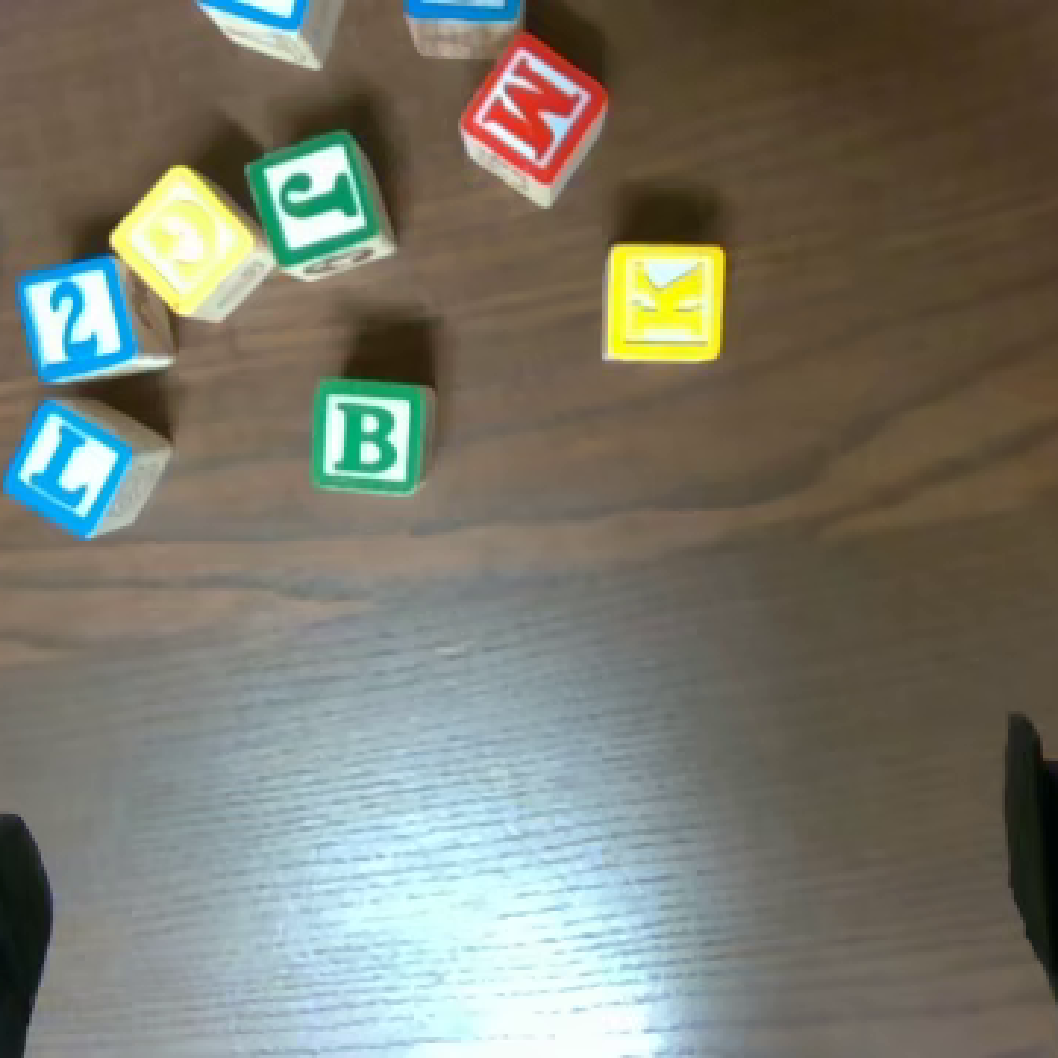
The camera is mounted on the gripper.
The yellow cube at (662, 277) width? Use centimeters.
about 3.1 centimetres

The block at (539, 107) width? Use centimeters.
about 3.2 centimetres

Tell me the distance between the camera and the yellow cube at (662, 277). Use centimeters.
about 25.6 centimetres

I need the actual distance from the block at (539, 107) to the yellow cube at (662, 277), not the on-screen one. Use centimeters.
about 5.5 centimetres

